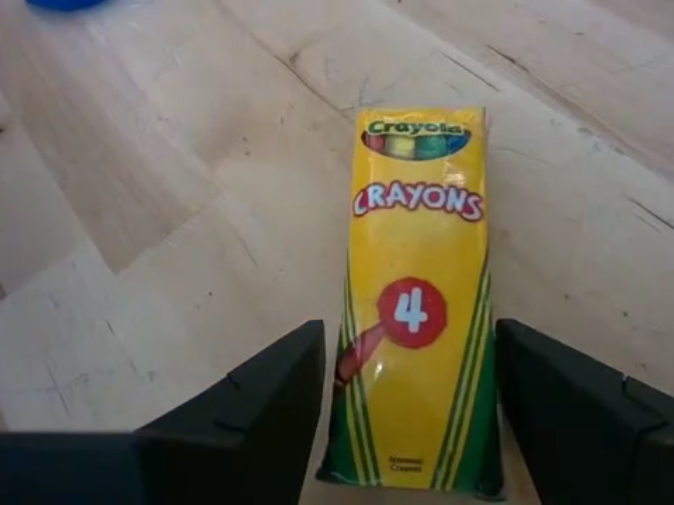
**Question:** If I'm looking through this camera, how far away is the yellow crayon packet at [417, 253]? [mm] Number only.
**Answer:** 99

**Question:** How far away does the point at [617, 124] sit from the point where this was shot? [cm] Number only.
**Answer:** 12.6

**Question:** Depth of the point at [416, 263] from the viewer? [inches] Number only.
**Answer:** 3.9

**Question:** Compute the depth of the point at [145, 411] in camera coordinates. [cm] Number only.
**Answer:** 12.2

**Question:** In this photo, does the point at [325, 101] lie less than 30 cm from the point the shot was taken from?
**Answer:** yes

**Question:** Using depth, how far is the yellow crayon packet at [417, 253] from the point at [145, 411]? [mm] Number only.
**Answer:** 82

